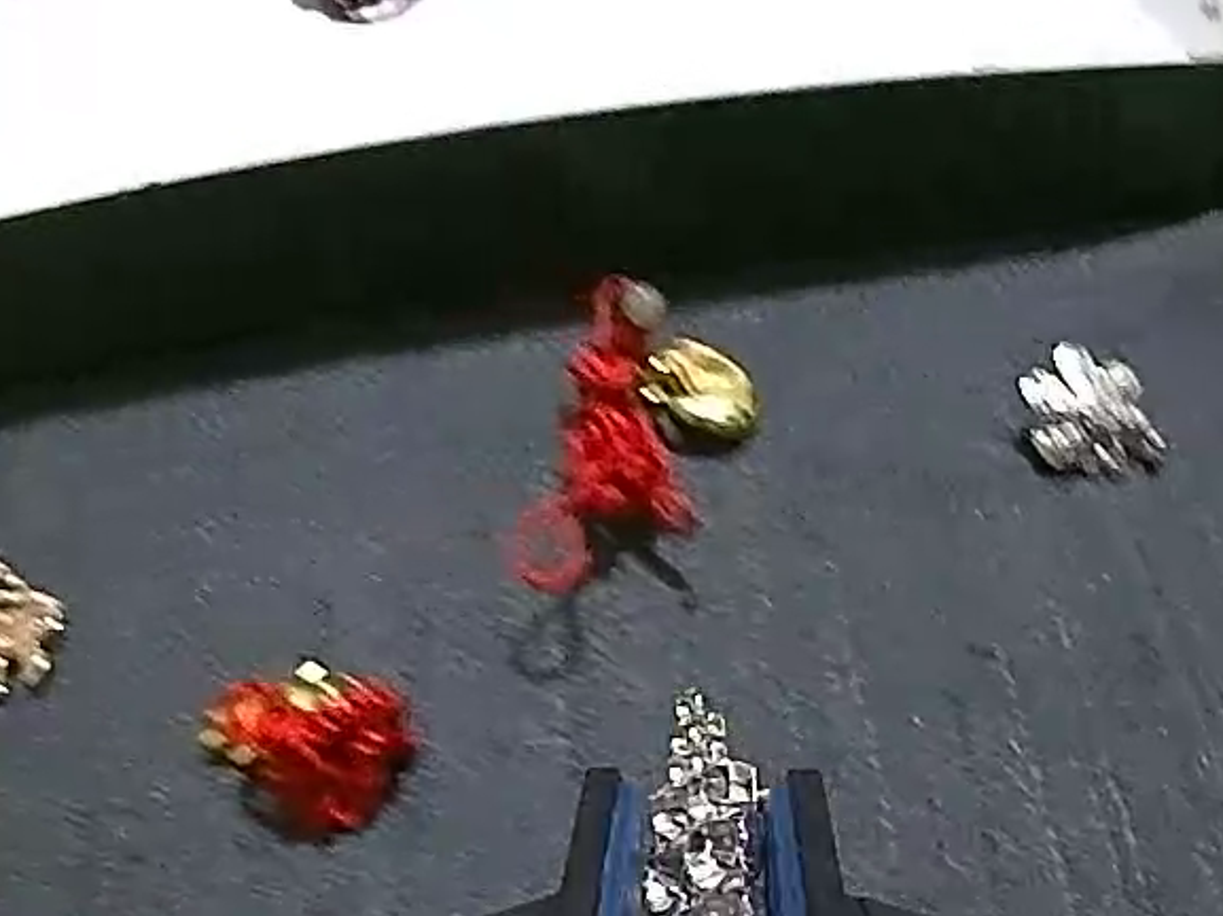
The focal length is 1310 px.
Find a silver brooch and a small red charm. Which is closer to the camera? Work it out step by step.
Silver brooch: pixel (1092, 412), depth ~ 19.6 cm
Small red charm: pixel (314, 747), depth ~ 15.2 cm
Depths: 15.2 < 19.6
Closer to the camera: small red charm
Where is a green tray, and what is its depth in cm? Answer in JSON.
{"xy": [494, 280], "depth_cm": 22.5}
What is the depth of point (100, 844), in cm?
15.4
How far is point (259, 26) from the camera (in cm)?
30.4
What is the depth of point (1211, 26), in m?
0.280
